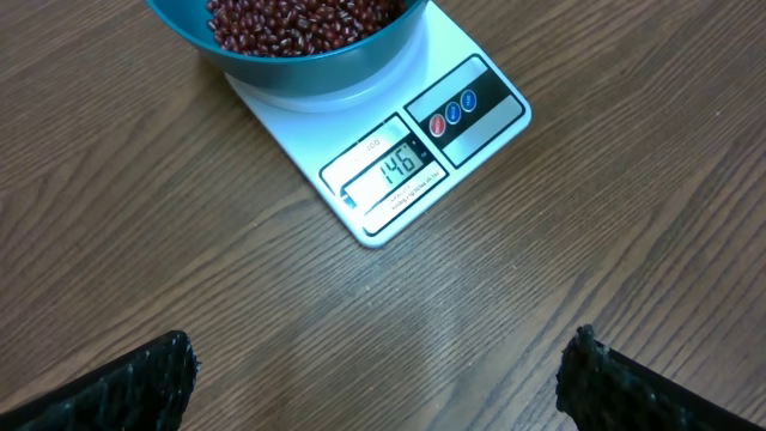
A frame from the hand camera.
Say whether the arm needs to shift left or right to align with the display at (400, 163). Right.
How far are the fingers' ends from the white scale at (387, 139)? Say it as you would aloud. Seven inches.
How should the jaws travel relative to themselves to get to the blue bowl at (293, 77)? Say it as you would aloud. Left: two inches; up: two inches; forward: five inches.
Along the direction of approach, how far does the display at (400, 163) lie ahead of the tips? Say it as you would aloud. Seven inches.
